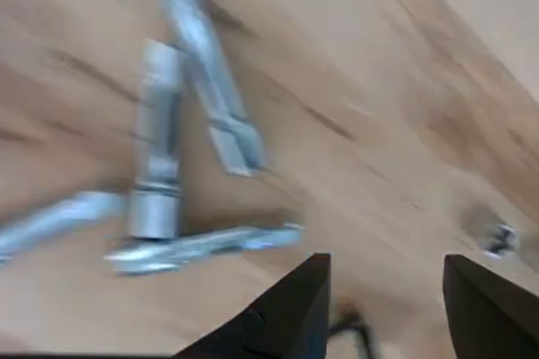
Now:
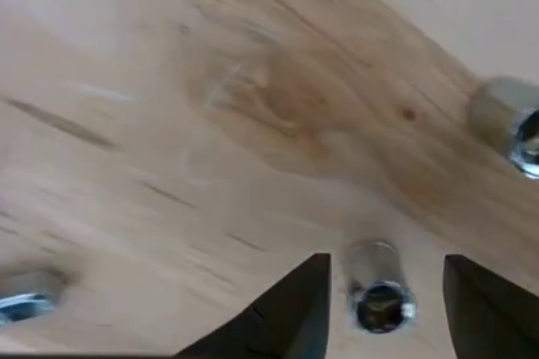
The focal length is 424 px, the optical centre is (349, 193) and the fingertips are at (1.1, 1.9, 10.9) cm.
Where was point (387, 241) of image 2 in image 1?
[491, 210]
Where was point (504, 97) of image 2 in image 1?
out of view
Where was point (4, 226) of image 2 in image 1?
[271, 183]
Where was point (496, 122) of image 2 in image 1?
out of view
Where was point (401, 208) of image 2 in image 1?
[503, 191]
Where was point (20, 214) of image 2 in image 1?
[285, 176]
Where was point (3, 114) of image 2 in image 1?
[297, 114]
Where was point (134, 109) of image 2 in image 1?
[372, 119]
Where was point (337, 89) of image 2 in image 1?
[484, 120]
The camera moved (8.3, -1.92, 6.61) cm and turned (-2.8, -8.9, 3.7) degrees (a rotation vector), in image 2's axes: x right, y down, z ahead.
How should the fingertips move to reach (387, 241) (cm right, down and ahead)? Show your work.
Match in image 1: (491, 210)
Lens distortion: small
Without the rotation = (491, 210) rotated by (2.8, 8.9, -3.7) degrees = (569, 178)
Parallax in x = 569 − 387 = 182 px
Pixels from centre = 569 − 349 = 220 px
Depth = (focal length × move right − pixels from centre × move ahead) / parallax = (424 × 8.3 − 220 × 6.61) / 182 = (3519.2 − 1454.2) / 182 = 2065 / 182 = 11.3 cm
Right of the camera = (x − centre x) × depth / focal length = (387 − 349) × 11.3 / 424 = 1.0 cm
Down from the camera = (y − centre y) × depth / focal length = (241 − 193) × 11.3 / 424 = 1.3 cm
From the fingertips = (right, down, depth) − fingertips = (1.0, 1.3, 11.3) − (1.1, 1.9, 10.9) = (-0.1, -0.6, 0.4) cm
If I closed now, would that point be between the fingertips? maybe
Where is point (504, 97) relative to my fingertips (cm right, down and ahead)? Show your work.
Match in image 1: out of view, so can't triangulate
Estimated depth ≈ 9.3 cm
Right of the camera = (x − centre x) × depth / focal length = (504 − 349) × 9.3 / 424 = 3.4 cm
Down from the camera = (y − centre y) × depth / focal length = (97 − 193) × 9.3 / 424 = -2.1 cm
From the fingertips = (right, down, depth) − fingertips = (3.4, -2.1, 9.3) − (1.1, 1.9, 10.9) = (2.3, -4.0, -1.6) cm
If I closed now, would that point be between the fingertips? no
